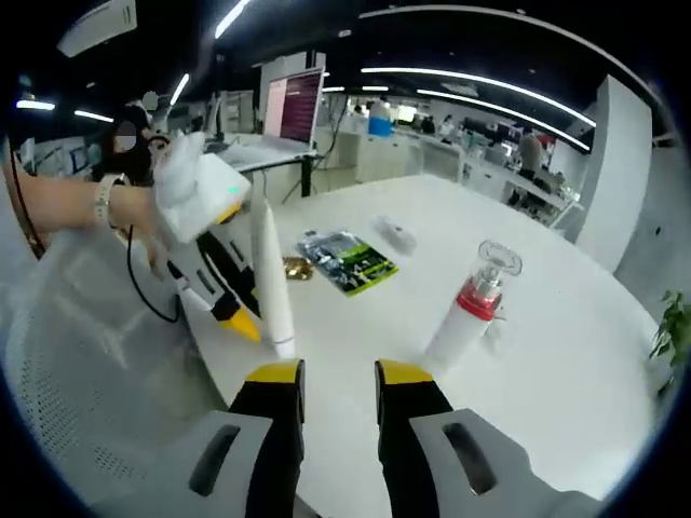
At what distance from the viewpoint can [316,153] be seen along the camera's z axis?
580 mm

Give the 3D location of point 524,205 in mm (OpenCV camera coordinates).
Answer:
(2580, -781, 2401)

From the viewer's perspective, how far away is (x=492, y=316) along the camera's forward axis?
0.150 metres

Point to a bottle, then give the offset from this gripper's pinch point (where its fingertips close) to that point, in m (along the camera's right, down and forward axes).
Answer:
(470, 308), offset (0.090, -0.018, 0.030)

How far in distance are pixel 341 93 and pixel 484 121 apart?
3.327m

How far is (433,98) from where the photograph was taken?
404.6 cm

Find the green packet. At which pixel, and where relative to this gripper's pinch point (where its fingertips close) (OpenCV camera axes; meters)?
[348, 259], offset (0.001, -0.058, 0.278)

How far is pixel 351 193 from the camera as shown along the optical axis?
704 millimetres

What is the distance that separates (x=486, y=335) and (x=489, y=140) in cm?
515.3

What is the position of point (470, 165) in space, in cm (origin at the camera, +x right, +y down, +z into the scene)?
(129.3, -95.5, 189.1)

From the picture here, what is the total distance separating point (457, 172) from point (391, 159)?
39.39 inches

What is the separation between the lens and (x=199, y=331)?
0.834ft

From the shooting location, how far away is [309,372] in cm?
23.1

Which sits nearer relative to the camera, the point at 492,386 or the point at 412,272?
the point at 492,386

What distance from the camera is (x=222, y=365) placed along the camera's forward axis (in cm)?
22.2

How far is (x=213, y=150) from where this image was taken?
598 mm

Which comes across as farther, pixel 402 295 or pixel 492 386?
pixel 402 295

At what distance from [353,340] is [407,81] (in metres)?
5.909

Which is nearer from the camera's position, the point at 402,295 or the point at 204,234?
the point at 204,234
